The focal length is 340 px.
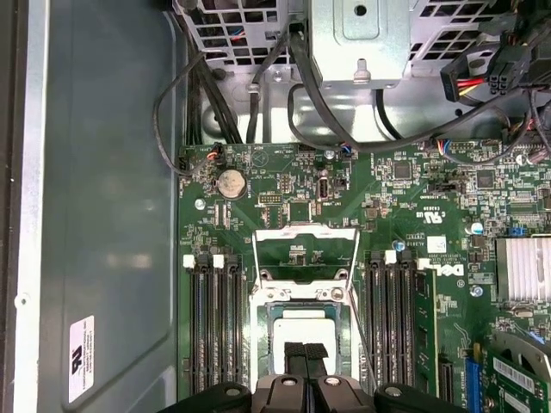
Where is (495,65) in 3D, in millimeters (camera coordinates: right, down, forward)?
(105, -69, 161)

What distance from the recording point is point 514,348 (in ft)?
0.629

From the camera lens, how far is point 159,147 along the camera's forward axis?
0.215m

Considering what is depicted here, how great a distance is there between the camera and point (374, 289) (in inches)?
9.34

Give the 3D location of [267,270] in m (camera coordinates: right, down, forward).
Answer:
(-0.006, 0.042, 0.243)

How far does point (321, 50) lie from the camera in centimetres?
16.8

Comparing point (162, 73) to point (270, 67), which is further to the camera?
point (270, 67)

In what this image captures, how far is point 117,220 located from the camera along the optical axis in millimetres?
169

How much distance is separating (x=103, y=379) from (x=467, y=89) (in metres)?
0.256

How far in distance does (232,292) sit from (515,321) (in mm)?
197

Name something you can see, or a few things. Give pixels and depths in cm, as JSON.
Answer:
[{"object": "cpu cover", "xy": [306, 233], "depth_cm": 24.5}]

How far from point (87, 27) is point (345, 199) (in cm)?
17.9

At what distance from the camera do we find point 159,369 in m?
0.216

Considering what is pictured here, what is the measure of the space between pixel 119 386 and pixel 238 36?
0.215 metres

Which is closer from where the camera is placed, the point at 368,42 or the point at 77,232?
the point at 77,232

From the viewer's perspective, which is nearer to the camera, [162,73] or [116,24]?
[116,24]

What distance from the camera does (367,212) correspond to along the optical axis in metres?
0.241

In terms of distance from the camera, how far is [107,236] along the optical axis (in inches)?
6.24
